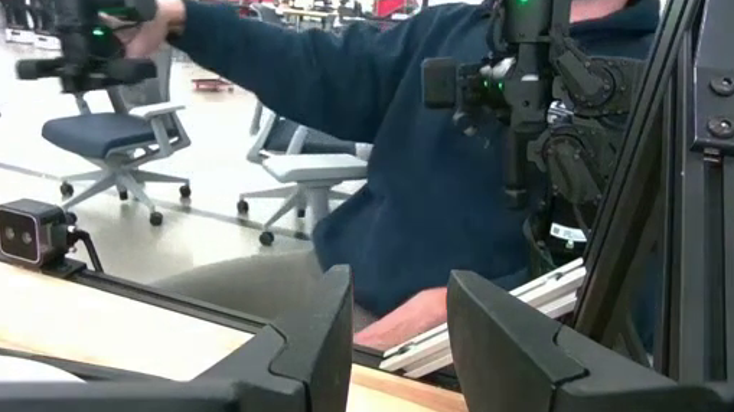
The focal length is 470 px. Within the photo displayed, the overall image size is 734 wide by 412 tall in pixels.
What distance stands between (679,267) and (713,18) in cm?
10.5

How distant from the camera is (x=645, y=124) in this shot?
23.2 cm

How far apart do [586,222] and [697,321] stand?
35.5 cm

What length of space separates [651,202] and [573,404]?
216 mm

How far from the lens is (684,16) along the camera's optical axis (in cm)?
20.7

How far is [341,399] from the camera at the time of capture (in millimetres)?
84

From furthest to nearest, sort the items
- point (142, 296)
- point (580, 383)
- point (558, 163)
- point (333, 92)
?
point (333, 92) > point (558, 163) > point (142, 296) > point (580, 383)

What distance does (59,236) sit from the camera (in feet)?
1.315

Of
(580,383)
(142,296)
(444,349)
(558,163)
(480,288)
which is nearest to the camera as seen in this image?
(580,383)

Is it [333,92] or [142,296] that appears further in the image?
[333,92]

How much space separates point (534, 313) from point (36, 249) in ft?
1.447

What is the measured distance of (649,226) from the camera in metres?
0.237

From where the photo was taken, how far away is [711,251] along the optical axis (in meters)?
0.167

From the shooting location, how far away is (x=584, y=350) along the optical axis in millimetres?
66

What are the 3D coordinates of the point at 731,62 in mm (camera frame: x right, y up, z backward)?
(144, 57, -185)

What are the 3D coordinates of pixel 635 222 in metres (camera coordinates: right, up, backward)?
(0.139, -0.009, -0.242)

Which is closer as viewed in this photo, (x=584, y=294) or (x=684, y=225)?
(x=684, y=225)

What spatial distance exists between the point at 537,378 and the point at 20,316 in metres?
0.416

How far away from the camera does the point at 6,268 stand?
0.399 meters

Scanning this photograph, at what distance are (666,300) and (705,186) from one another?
1.80 inches

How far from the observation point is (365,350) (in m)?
0.369

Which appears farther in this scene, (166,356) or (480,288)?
(166,356)

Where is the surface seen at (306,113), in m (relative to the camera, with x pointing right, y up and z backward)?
(-0.080, 0.122, -0.614)
